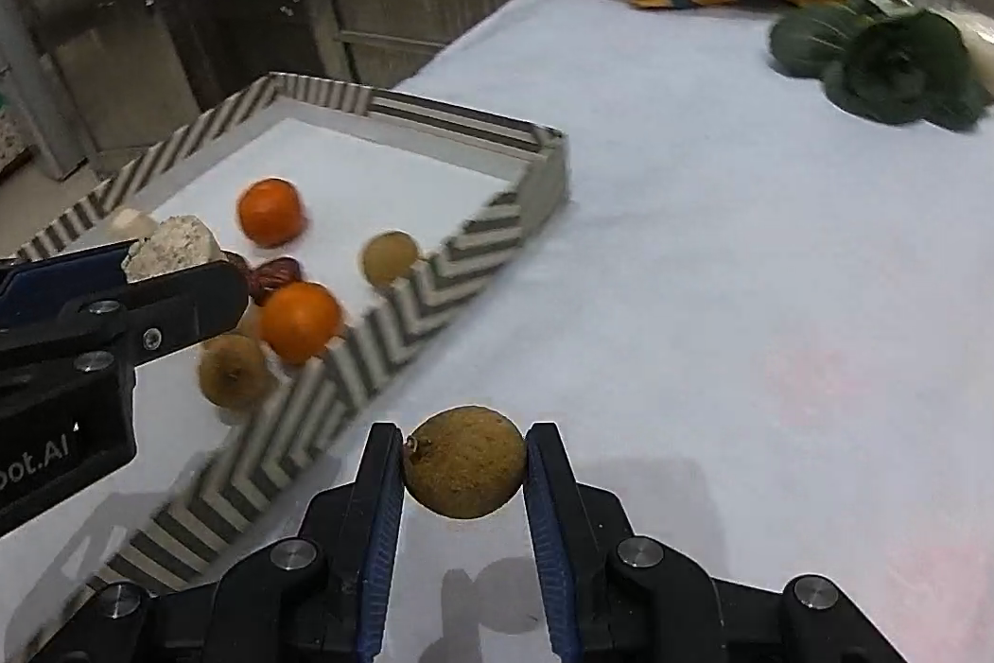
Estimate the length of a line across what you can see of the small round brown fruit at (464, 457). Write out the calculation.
Real size ≈ 2.3 cm
Opposite edges: (464, 406), (464, 520)
Apparent size = 520 − 406 = 114 px
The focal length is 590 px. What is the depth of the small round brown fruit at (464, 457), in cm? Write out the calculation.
Distance from the camera = focal length × real size / apparent size = 590 × 2.3 / 114 = 11.9 cm
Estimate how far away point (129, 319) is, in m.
0.106
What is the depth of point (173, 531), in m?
0.150
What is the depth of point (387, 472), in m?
0.106
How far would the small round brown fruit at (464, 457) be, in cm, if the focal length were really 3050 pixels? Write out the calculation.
Distance from the camera = focal length × real size / apparent size = 3050 × 2.3 / 114 = 61.5 cm
